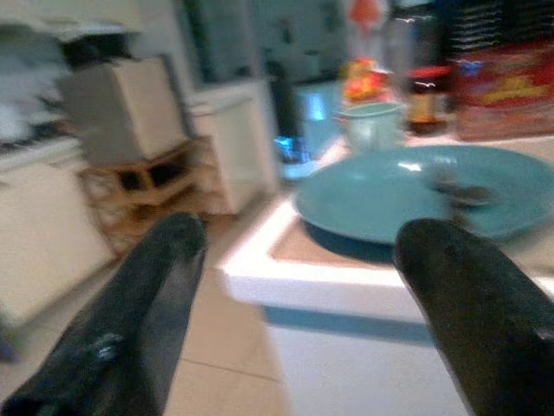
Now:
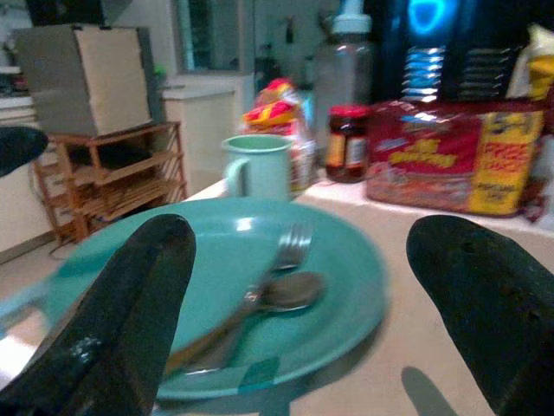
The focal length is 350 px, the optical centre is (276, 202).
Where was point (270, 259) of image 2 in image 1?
[434, 185]
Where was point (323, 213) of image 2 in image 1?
[462, 145]
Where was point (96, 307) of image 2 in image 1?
on the gripper
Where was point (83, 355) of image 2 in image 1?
on the gripper
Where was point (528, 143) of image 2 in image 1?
out of view
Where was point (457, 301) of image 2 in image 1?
on the gripper
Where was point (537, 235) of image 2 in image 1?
out of view
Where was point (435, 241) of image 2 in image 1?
on the gripper
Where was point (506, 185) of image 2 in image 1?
out of view
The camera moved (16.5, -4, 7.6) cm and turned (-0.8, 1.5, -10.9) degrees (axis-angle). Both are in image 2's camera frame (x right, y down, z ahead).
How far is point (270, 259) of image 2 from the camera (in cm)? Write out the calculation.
Same point in image 1: (434, 185)
Lens distortion: small
Corrected for the turn = (434, 185) rotated by (0.8, -1.5, 10.9) degrees = (424, 209)
Disparity in x = 424 - 270 = 154 px
Pixels from centre = 424 - 276 = 148 px
Depth = (focal length × move right - pixels from centre × move ahead) / disparity = (350 × 16.5 - 148 × 7.6) / 154 = (5775 - 1124.8) / 154 = 4650.2 / 154 = 30.2 cm
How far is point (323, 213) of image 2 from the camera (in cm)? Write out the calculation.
Same point in image 1: (462, 145)
Lens distortion: small
Corrected for the turn = (462, 145) rotated by (0.8, -1.5, 10.9) degrees = (458, 176)
Disparity in x = 458 - 323 = 135 px
Pixels from centre = 458 - 276 = 182 px
Depth = (focal length × move right - pixels from centre × move ahead) / disparity = (350 × 16.5 - 182 × 7.6) / 135 = (5775 - 1383.2) / 135 = 4391.8 / 135 = 32.5 cm
